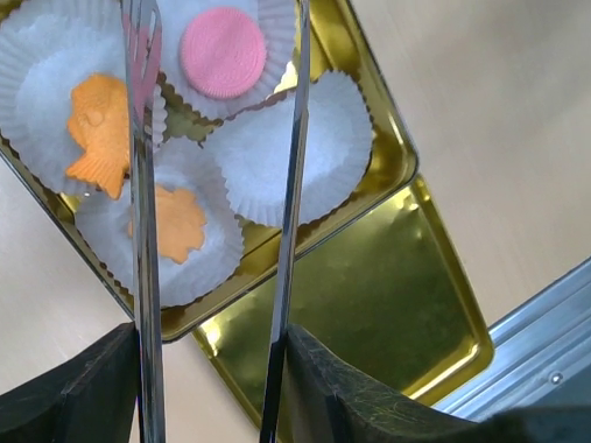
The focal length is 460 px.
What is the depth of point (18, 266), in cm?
26.3
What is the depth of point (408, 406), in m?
0.08
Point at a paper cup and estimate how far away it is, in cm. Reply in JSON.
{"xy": [183, 164], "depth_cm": 24.4}
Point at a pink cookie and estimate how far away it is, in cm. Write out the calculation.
Location: (222, 44)
Edge pixels: (180, 53), (266, 53)
Span in the image = 266 - 180 = 86 px
Real span ≈ 4.5 cm
Depth = focal length · real span / span in the image = 460 · 4.5 / 86 = 24.1 cm
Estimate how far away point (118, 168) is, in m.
0.22
